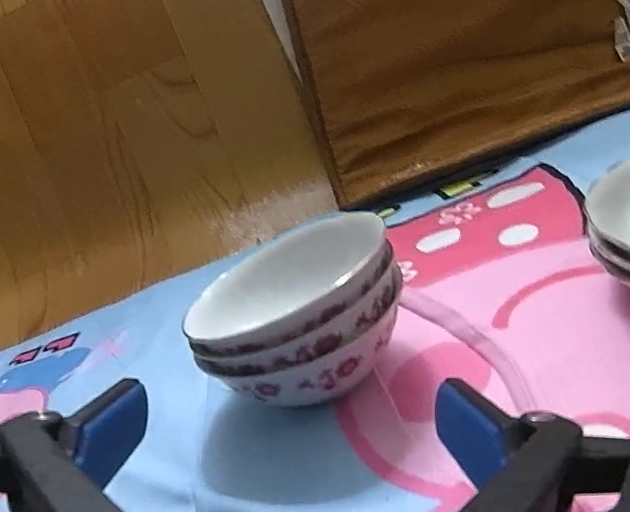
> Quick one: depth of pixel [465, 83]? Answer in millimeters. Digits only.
518
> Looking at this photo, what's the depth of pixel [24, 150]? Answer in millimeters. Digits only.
509
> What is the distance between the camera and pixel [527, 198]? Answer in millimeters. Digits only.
338
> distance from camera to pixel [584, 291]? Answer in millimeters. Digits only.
225
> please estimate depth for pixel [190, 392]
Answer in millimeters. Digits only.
276
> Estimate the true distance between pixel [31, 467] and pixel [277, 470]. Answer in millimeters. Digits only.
138
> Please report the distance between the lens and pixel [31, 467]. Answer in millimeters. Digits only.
71
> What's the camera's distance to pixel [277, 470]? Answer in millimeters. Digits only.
198
